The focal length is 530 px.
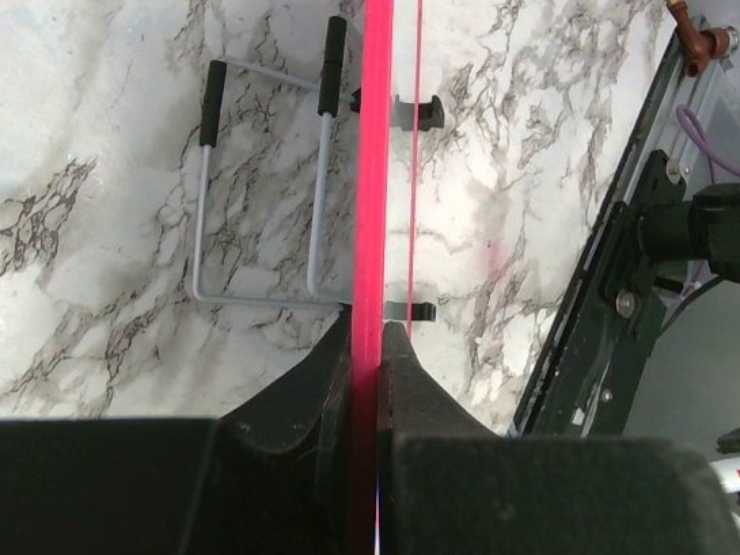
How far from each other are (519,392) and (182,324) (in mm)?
297

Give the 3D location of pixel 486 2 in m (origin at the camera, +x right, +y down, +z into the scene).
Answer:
(0.103, -0.243, 0.459)

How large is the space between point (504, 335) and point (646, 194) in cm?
25.6

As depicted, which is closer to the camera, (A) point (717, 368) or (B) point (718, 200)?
(B) point (718, 200)

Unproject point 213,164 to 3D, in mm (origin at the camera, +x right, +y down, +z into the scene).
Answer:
(-97, -70, 333)

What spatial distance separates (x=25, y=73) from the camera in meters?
0.282

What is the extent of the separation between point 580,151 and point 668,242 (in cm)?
13.0

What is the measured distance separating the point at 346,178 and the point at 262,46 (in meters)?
0.103

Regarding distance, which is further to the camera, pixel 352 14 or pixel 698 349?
pixel 698 349

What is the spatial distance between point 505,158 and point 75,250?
1.127 ft

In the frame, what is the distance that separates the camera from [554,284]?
49.9 cm

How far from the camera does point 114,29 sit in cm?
30.4

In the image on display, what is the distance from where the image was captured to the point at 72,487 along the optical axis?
3.4 centimetres

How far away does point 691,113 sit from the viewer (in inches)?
23.50

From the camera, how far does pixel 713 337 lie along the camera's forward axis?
2.128ft

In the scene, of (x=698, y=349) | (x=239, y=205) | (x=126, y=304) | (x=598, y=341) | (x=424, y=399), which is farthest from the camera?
(x=698, y=349)

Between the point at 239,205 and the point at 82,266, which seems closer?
the point at 82,266

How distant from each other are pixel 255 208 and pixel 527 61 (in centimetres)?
30.3

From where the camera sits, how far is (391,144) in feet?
1.320

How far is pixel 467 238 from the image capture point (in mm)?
442

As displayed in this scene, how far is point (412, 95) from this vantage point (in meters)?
0.414

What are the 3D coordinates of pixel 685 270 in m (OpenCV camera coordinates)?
(0.355, -0.008, 0.583)

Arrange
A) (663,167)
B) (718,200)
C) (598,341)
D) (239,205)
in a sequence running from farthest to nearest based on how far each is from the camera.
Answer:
(663,167) > (598,341) > (718,200) > (239,205)
